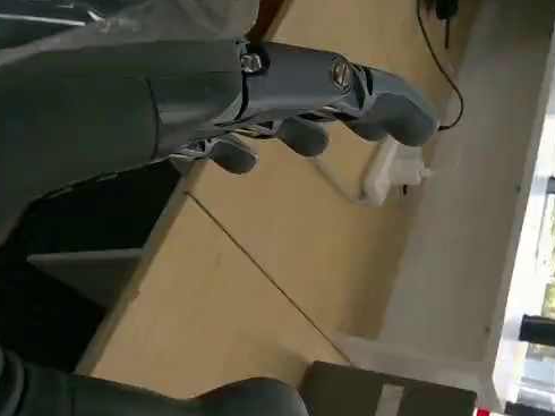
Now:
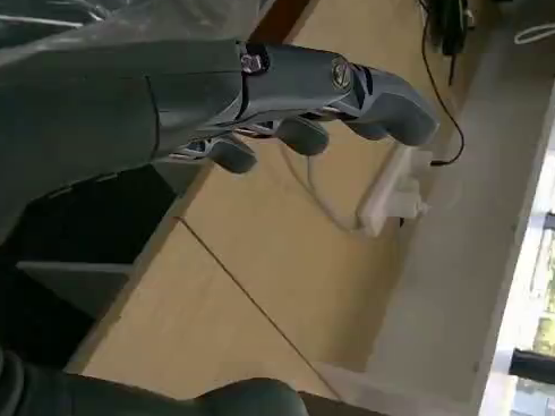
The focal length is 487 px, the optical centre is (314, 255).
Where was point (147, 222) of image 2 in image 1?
[151, 210]
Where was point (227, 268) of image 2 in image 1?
[237, 241]
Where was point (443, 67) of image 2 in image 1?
[438, 30]
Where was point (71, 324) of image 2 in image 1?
[83, 316]
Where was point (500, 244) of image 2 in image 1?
[505, 206]
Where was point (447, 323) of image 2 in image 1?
[457, 287]
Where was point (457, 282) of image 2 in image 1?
[464, 247]
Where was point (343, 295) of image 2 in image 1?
[352, 265]
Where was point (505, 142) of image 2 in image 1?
[505, 104]
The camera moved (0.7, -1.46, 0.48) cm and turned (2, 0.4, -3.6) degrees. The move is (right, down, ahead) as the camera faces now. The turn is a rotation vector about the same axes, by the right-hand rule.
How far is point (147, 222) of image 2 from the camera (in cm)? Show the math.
Match in image 1: (151, 210)
Lens distortion: small
Corrected for the turn = (151, 210) rotated by (-2, -0.4, 3.6) degrees = (150, 217)
Parallax in y = 217 - 222 = -5 px, too small to triangulate
Estimated depth: about 112.8 cm
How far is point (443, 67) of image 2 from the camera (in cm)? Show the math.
Match in image 1: (438, 30)
Lens distortion: small
Corrected for the turn = (438, 30) rotated by (-2, -0.4, 3.6) degrees = (446, 59)
Parallax in y = 59 - 67 = -8 px, too small to triangulate
Estimated depth: about 79.0 cm
